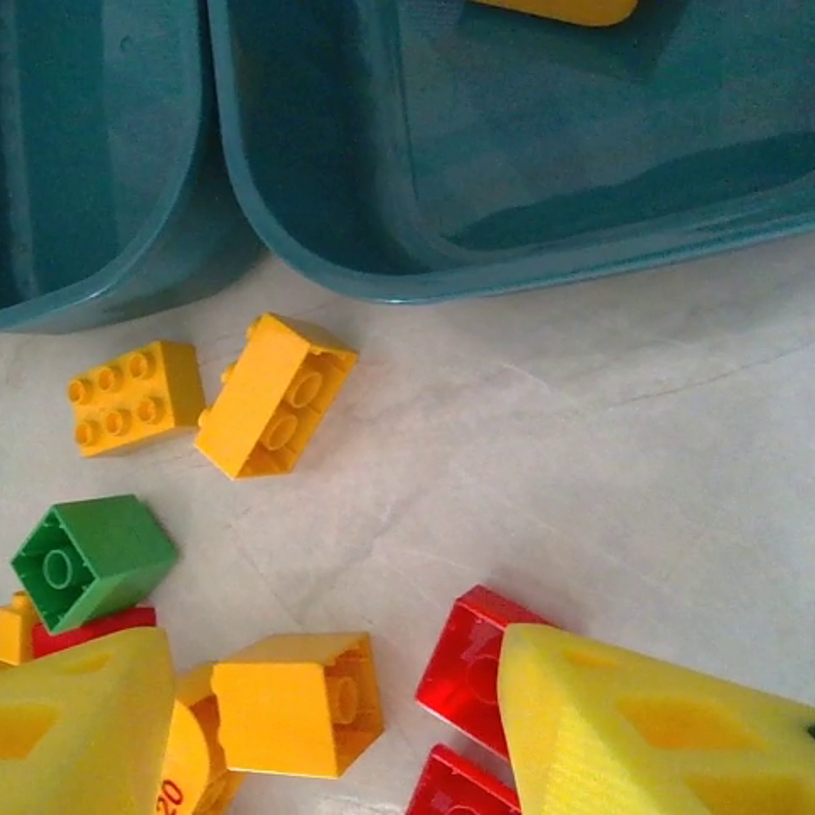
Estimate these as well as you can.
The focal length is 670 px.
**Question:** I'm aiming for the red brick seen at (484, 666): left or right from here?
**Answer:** Relative to my fingers, the red brick seen at (484, 666) is on my right.

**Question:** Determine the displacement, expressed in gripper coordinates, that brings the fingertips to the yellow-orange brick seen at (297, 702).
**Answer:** The fingertips will meet the yellow-orange brick seen at (297, 702) after a gripper-frame move of 0.009m left, 0.084m down and 0.064m forward.

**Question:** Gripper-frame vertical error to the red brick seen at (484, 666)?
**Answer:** In the gripper's frame, the vertical correction needed to align with the red brick seen at (484, 666) is 0.062m down.

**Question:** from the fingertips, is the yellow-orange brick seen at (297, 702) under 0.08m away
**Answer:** No.

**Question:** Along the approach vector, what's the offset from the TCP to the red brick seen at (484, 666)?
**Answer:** For the fingertips to be even with the red brick seen at (484, 666), the arm must advance 0.057m.

